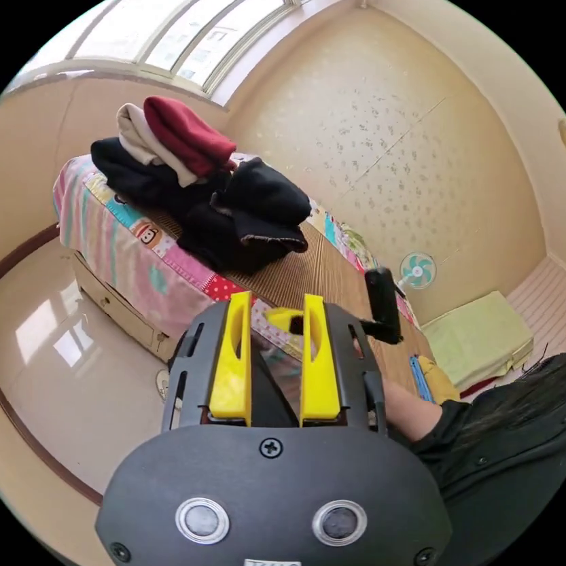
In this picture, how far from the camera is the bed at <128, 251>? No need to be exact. 38cm
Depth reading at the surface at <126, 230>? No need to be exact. 35cm
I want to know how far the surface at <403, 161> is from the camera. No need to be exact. 146cm
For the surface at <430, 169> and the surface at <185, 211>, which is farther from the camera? The surface at <430, 169>
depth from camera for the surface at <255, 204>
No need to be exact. 38cm
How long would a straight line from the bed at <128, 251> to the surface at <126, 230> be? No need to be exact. 5cm
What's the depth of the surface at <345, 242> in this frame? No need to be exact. 156cm
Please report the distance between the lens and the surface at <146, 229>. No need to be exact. 38cm
